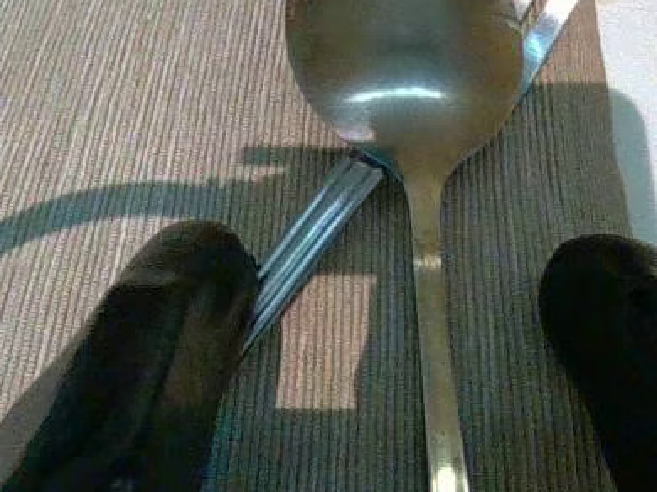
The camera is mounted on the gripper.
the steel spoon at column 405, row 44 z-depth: 0.11 m
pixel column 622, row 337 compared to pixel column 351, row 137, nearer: pixel column 622, row 337
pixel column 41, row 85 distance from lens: 0.13 m
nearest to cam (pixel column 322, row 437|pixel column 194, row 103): pixel column 322, row 437
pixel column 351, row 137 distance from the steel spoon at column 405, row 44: 0.02 m
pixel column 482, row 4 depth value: 0.12 m
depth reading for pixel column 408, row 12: 0.11 m
